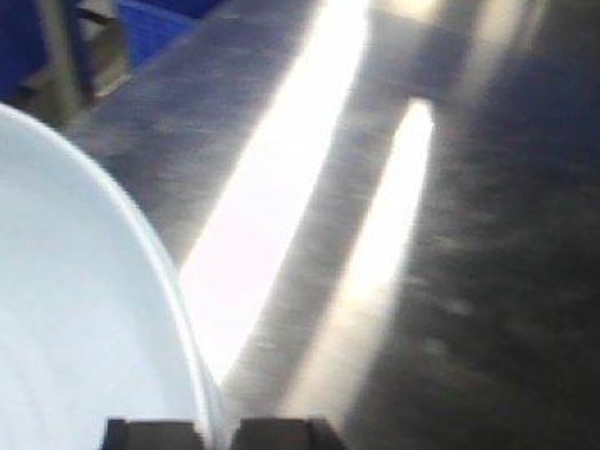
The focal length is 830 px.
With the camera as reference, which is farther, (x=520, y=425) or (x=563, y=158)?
(x=563, y=158)

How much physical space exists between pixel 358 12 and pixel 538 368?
300 millimetres

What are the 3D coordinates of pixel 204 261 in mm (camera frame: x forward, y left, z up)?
(401, 46, -18)

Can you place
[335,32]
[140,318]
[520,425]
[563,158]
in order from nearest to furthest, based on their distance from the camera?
[140,318]
[520,425]
[563,158]
[335,32]

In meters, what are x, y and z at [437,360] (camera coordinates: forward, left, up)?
(0.368, -0.059, -0.059)

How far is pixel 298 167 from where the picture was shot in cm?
45.4

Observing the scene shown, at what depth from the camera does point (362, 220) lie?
0.43 meters

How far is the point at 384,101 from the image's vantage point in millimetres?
503

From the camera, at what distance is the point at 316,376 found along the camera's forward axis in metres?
0.36

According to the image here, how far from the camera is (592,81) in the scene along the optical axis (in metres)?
0.53

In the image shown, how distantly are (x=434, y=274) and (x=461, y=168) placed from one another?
8.3 centimetres

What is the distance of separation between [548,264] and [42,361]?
30.6cm

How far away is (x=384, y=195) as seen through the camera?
17.39 inches

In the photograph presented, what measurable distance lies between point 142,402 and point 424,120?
36.9 centimetres

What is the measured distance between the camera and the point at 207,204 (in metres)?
0.43

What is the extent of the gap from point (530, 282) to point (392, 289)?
0.07m

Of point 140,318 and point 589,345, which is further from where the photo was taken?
point 589,345

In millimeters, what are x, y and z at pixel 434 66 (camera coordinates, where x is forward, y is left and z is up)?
(534, -82, 98)

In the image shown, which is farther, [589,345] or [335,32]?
[335,32]

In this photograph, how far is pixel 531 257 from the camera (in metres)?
0.42

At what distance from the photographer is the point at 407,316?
38.4cm

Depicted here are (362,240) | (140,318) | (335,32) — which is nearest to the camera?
(140,318)

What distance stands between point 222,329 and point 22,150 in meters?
0.22
